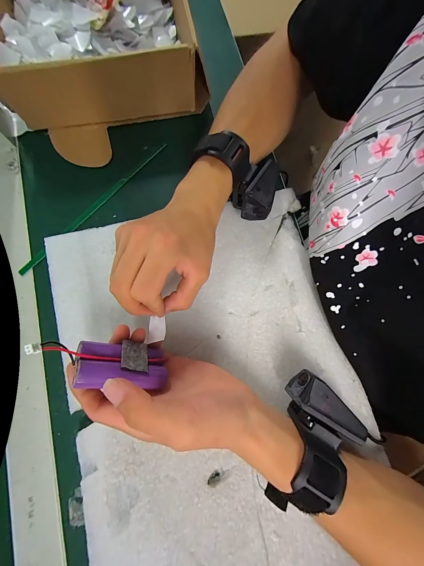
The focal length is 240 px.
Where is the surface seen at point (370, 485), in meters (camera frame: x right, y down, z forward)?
(0.120, 0.154, 0.181)

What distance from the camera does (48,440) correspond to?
22.5cm

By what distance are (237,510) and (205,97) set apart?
1.429ft

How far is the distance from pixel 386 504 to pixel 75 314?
0.997ft

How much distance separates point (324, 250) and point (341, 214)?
0.04m

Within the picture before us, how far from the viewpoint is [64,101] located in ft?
0.84

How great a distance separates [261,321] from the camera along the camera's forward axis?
0.25 metres

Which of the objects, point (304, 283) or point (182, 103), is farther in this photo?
point (182, 103)

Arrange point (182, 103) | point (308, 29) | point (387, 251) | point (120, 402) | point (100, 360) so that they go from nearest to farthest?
1. point (120, 402)
2. point (100, 360)
3. point (387, 251)
4. point (308, 29)
5. point (182, 103)

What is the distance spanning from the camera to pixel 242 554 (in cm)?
20.4

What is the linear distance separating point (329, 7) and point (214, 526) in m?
0.46

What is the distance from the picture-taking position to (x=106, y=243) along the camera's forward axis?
0.839 feet

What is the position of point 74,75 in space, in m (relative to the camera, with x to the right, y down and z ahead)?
(-0.134, -0.201, 0.231)

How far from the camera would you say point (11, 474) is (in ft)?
0.70

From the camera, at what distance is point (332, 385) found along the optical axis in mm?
238

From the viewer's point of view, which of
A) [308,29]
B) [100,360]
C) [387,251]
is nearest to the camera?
[100,360]

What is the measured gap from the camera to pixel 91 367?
0.17 metres

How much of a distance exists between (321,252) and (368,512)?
20.3cm

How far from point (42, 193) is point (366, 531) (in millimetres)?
434

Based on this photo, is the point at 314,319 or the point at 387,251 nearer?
the point at 387,251

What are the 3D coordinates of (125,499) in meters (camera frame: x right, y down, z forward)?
(-0.077, 0.193, 0.212)

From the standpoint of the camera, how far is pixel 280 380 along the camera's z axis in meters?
0.24

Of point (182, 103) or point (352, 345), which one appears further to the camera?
point (182, 103)
